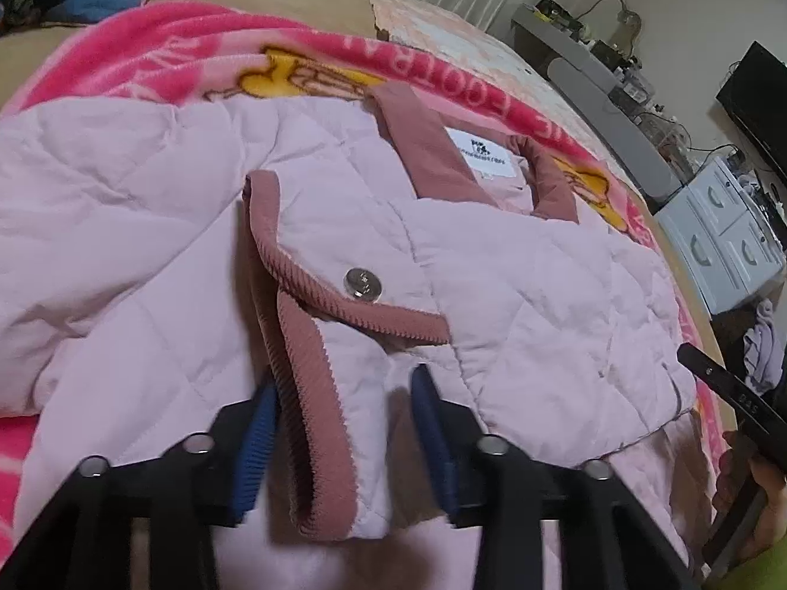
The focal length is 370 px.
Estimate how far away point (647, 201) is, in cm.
117.9
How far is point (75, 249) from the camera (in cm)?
11.6
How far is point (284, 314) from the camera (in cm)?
11.5
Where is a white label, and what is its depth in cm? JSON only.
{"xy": [480, 154], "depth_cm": 31.9}
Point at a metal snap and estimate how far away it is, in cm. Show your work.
Location: (361, 284)
Edge pixels: (345, 275), (380, 293)
Span in pixels = sqrt((380 - 345)**2 + (293 - 275)**2) = 39 px
True span ~ 1.5 cm
Distance from the camera = focal length * true span / span in pixels = 370 * 1.5 / 39 = 14.2 cm
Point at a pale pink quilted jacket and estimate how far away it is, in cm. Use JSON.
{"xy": [120, 242], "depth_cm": 12.9}
